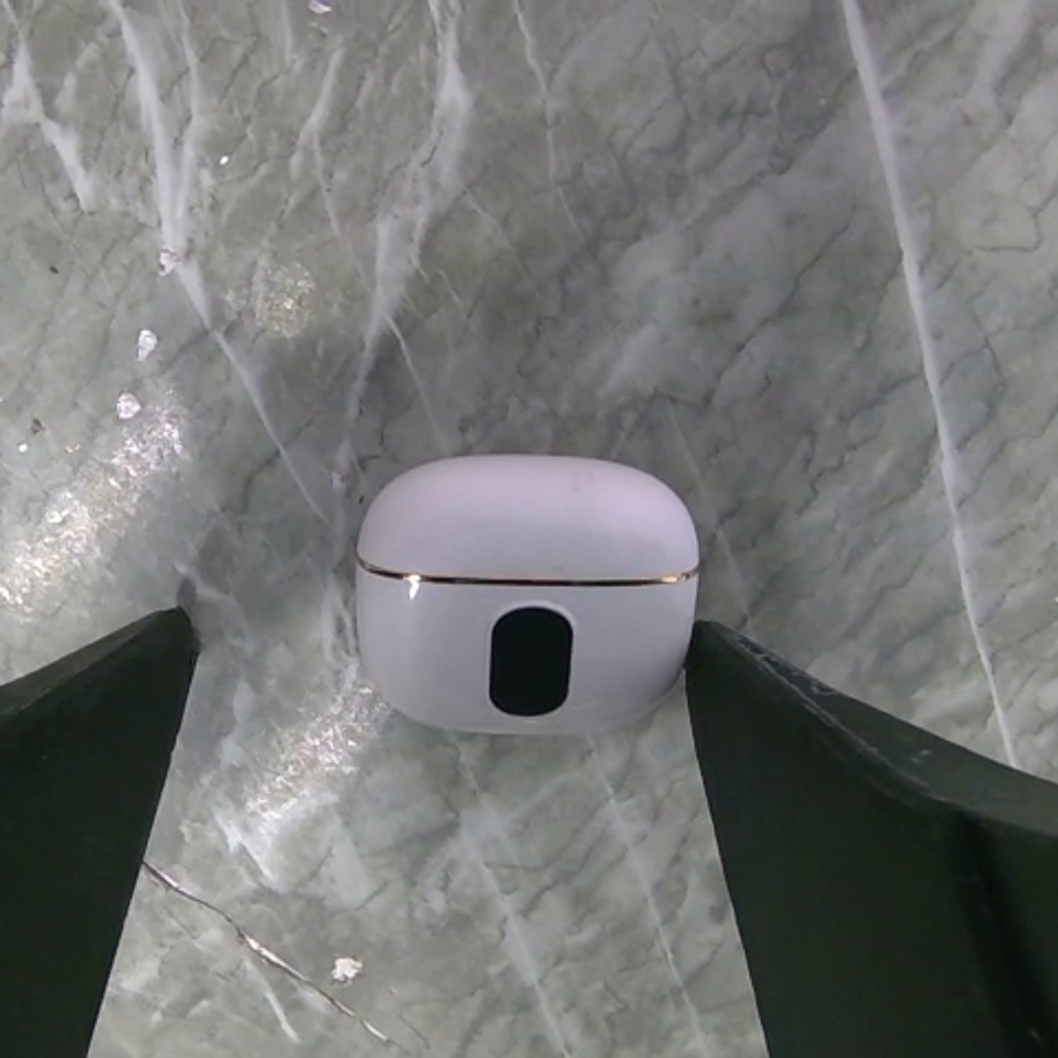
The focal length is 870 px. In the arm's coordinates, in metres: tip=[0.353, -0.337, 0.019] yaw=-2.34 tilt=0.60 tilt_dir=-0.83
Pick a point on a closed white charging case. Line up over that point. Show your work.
Closed white charging case: at (525, 589)
Where the gripper would land: (436, 636)
Gap right in the image ≈ 0.013 m
Gap up in the image ≈ 0.015 m
Image right, in the arm's axes = (cos(yaw), sin(yaw)) = (cos(-2.34), sin(-2.34)) = (-0.696, -0.718)
Image up, in the arm's axes = (-sin(yaw), cos(yaw)) = (0.718, -0.696)
Move = gap right * image right + gap up * image up = 0.013 * (-0.696, -0.718) + 0.015 * (0.718, -0.696) = (0.002, -0.020) m
Target = tip + move = (0.353, -0.337) + (0.002, -0.020) = (0.355, -0.357) m
Distance to move = sqrt(0.002^2 + (-0.020)^2) = 0.02010 m
Lined up to begin with (within 0.02 m)? 0.02010 >= 0.02, so no
